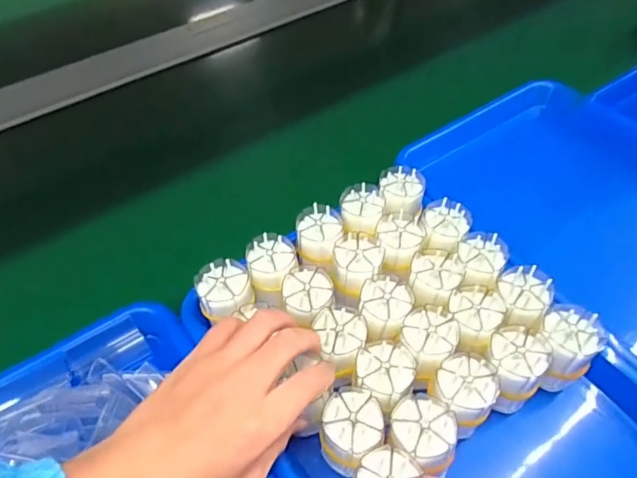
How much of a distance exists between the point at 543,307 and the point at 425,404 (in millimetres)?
117

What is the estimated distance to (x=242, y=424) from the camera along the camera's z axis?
0.240 metres

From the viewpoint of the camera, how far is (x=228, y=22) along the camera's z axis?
77.0 cm

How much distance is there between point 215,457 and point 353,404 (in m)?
0.097

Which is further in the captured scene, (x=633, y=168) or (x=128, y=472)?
(x=633, y=168)

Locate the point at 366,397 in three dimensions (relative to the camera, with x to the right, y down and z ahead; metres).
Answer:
(0.030, 0.099, 0.303)

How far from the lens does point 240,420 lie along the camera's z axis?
24.1cm

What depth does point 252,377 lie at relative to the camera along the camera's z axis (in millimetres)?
255

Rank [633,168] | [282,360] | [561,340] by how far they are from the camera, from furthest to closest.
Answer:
[633,168] → [561,340] → [282,360]

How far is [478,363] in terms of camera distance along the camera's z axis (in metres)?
0.314

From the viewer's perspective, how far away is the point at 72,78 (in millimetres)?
690

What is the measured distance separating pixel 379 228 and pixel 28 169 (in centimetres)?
115.6

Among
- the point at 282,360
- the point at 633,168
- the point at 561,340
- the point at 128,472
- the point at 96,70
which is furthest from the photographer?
the point at 96,70

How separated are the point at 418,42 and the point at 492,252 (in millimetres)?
675

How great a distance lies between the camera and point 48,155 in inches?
48.01

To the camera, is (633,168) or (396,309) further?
(633,168)

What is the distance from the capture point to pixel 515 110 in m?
0.570

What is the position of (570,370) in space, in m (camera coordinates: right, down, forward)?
(0.175, 0.091, 0.338)

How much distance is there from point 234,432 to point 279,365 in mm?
42

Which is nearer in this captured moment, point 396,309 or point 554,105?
point 396,309

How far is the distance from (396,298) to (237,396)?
0.478 ft

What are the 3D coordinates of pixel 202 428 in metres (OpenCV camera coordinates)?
(-0.057, 0.093, 0.240)

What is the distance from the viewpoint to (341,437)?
28.9 cm
